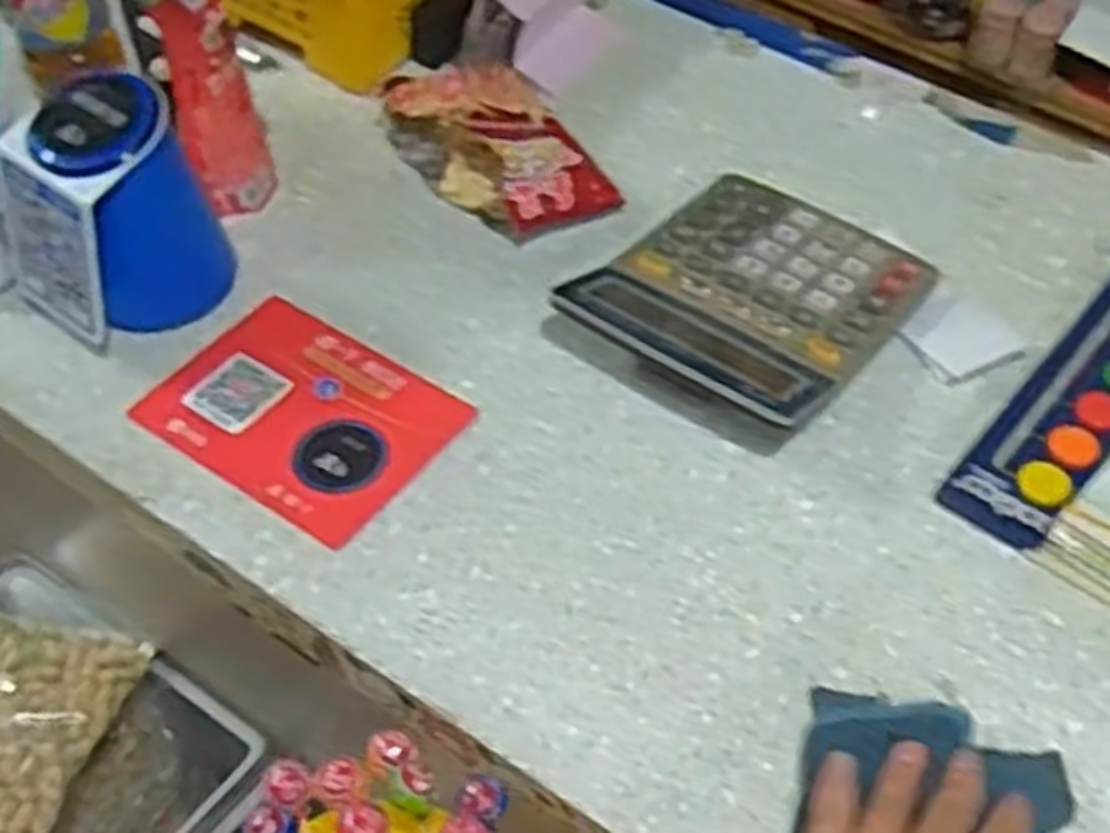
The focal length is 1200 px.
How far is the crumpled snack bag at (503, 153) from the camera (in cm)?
76.4
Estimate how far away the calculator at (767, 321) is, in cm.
69.6
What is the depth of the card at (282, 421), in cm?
66.5
